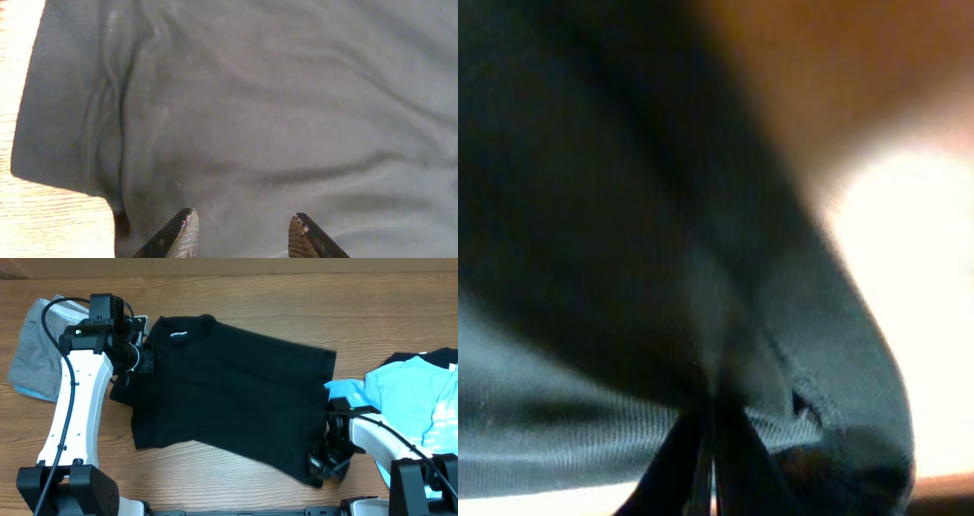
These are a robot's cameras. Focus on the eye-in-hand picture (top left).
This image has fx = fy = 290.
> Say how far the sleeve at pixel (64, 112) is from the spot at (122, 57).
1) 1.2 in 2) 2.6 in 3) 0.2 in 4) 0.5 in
2
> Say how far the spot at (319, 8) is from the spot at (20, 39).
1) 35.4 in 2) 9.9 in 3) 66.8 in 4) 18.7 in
2
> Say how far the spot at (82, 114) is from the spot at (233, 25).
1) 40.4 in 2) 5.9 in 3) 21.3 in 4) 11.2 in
2
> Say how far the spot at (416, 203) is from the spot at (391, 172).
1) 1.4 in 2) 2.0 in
2
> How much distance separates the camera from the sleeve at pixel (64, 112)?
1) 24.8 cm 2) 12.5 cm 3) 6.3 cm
1
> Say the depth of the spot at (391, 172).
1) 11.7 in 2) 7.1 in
1
